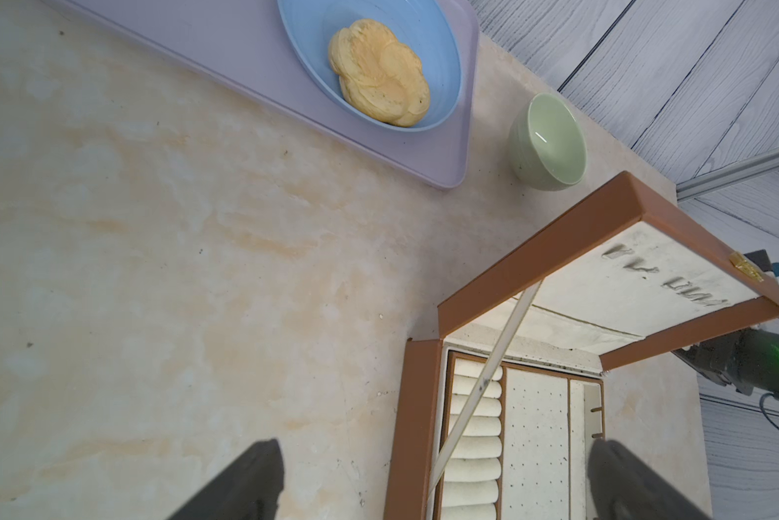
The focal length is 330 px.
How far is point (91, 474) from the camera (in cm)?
18.8
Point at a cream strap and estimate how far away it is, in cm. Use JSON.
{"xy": [498, 351], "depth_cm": 21.0}
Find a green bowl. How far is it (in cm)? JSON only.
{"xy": [548, 141], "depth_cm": 45.1}
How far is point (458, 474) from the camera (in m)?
0.25
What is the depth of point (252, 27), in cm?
27.9
